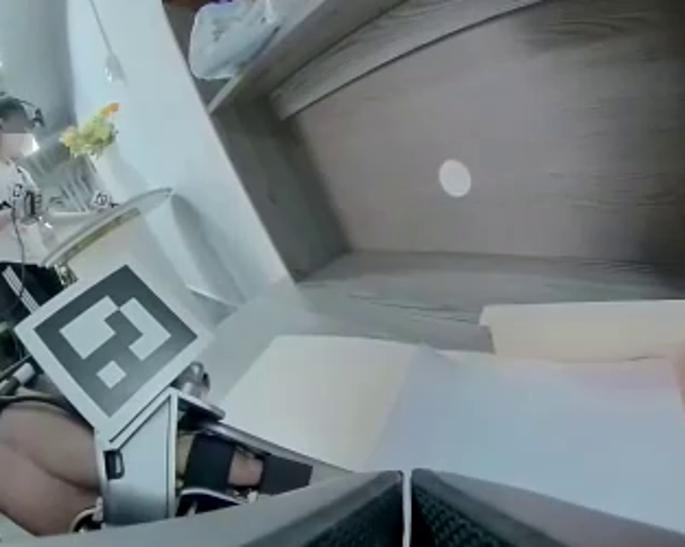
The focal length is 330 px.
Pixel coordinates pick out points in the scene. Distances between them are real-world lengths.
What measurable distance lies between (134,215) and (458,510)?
117.7cm

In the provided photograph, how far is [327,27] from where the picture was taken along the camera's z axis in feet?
1.085

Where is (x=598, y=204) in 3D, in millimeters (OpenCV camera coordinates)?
(264, -81, 282)

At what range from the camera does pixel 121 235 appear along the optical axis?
0.953m

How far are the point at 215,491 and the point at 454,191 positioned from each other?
0.413 metres

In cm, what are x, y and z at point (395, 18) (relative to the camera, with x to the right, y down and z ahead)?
(4.8, -29.3, 33.2)

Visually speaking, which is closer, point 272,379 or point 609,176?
point 609,176

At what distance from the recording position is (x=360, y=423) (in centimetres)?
26.3

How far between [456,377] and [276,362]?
0.228m

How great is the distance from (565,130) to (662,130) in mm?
93

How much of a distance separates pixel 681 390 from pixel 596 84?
0.273 meters

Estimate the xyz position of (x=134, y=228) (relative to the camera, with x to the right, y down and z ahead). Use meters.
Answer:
(-0.650, -0.148, 0.990)

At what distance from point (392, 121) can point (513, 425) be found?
1.312ft

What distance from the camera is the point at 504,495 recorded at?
0.072 m

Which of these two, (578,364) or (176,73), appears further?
(176,73)

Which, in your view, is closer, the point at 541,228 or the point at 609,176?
the point at 609,176

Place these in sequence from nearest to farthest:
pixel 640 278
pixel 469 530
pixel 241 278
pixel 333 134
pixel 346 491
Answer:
pixel 469 530 < pixel 346 491 < pixel 640 278 < pixel 333 134 < pixel 241 278

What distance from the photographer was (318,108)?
1.716ft

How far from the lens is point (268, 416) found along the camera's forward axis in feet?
1.048

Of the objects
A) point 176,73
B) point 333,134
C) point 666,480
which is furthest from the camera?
point 176,73

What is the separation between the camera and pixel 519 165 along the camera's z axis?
0.333 metres

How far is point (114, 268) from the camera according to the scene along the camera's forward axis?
151mm

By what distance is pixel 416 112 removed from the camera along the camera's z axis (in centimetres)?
39.9
